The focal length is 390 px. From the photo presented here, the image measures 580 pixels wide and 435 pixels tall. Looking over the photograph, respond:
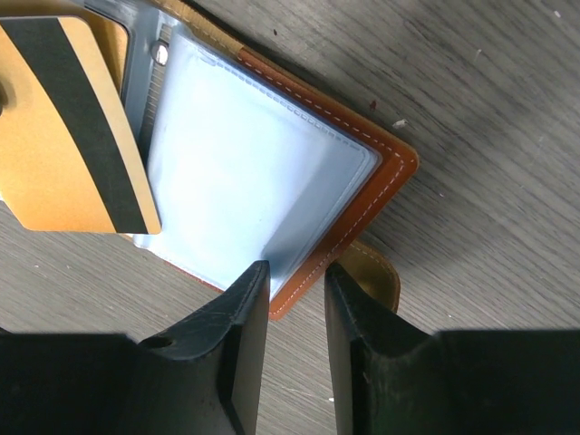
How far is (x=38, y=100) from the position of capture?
4.31 inches

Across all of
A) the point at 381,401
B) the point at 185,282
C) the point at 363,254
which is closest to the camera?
the point at 381,401

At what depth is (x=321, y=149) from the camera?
0.363ft

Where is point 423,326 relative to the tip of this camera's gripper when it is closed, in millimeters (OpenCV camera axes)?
(52, 24, 7)

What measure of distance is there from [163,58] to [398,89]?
0.213ft

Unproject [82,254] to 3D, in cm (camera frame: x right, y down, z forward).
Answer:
(-10.1, 1.8, 19.4)

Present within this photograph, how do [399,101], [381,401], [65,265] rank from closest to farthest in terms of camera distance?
[381,401]
[399,101]
[65,265]

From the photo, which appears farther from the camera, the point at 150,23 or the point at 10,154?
the point at 10,154

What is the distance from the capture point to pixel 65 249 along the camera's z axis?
0.641ft

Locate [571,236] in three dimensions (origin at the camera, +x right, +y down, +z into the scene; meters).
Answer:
(0.084, 0.006, 0.113)

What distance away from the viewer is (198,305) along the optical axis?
0.632 feet

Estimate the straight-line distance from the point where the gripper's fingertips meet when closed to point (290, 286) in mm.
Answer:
7

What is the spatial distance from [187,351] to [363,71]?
80 millimetres

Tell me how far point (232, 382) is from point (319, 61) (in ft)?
0.266

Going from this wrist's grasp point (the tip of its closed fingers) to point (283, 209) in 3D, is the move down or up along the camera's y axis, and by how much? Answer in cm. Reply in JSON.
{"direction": "up", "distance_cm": 2.2}

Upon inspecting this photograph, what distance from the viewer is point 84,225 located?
0.150m

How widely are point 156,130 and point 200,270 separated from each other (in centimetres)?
6.2

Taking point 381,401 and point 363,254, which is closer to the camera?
point 381,401

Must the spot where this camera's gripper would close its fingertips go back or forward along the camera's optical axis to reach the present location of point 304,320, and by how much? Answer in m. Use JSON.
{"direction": "forward", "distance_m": 0.026}

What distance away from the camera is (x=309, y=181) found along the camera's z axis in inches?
4.66

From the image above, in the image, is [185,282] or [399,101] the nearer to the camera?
[399,101]

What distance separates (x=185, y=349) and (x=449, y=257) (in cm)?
9.6

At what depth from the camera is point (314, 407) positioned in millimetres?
223

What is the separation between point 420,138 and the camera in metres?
0.109

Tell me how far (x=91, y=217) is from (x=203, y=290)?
60mm

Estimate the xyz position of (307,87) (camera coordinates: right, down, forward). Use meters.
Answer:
(0.005, -0.035, 0.106)

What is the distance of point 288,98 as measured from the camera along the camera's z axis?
0.350ft
